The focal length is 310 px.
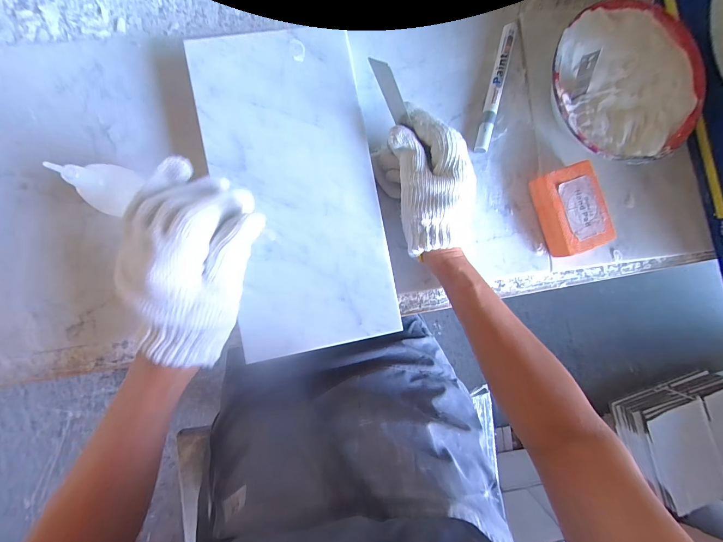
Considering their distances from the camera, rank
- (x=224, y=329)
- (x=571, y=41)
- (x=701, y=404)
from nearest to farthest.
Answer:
(x=224, y=329) < (x=571, y=41) < (x=701, y=404)

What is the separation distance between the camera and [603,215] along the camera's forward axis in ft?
1.092

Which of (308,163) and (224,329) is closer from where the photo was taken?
(224,329)

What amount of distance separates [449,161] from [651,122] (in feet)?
0.808

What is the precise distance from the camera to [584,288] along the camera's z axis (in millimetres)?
1292

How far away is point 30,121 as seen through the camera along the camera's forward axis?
1.005 ft

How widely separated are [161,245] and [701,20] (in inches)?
23.52

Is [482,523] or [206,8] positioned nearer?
[482,523]

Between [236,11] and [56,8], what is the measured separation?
0.184 m

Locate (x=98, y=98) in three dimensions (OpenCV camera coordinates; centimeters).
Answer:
(-26.9, -17.6, 31.4)

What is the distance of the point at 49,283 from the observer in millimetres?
311

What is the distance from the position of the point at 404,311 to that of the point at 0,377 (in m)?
0.426

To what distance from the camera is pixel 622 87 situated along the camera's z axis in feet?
1.049

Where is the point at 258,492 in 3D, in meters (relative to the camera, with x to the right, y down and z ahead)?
(-0.103, 0.222, 0.308)

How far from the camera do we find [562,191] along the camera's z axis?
330 mm

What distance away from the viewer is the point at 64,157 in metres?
0.309

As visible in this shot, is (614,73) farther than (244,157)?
Yes

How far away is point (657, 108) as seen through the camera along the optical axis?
32.3cm

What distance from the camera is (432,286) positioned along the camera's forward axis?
34.8 cm

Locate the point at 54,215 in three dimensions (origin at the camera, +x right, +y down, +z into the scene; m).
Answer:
(-0.309, -0.056, 0.309)

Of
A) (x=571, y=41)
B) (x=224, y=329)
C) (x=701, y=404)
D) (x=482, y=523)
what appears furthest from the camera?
(x=701, y=404)

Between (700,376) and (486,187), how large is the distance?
1.563 metres

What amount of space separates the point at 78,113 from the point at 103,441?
0.313 meters
